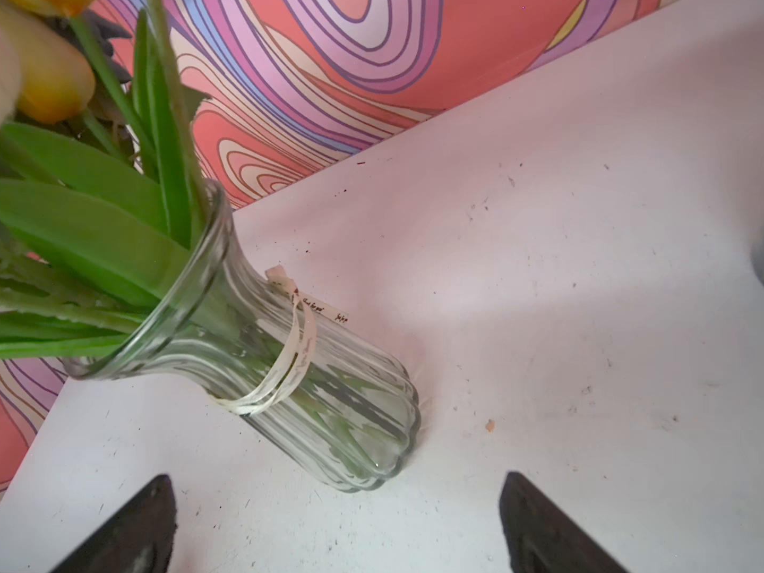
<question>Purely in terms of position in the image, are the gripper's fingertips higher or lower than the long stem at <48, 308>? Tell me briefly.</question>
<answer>The gripper's fingertips are lower in the image.</answer>
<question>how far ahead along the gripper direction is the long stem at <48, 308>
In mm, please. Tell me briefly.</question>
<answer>49 millimeters.</answer>
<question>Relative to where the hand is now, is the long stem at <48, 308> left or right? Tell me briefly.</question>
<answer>Left, no doubt.</answer>
